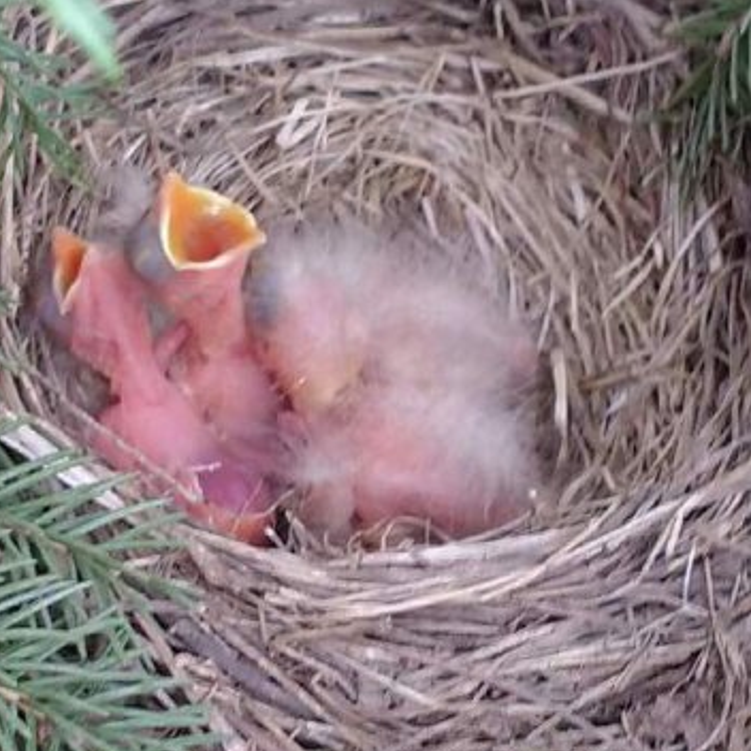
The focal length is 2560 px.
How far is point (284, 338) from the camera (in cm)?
32.3
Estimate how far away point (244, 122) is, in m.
0.332
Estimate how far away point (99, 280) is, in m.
0.300
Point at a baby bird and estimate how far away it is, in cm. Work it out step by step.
Position in the image: (393, 382)
Edges: (297, 231), (489, 530)
Size in the image = √((489 − 297)² + (530 − 231)²) = 355 px
Real size ≈ 4.5 cm
Depth = focal length × real size ÷ size in the image = 2560 × 4.5 ÷ 355 = 32.5 cm
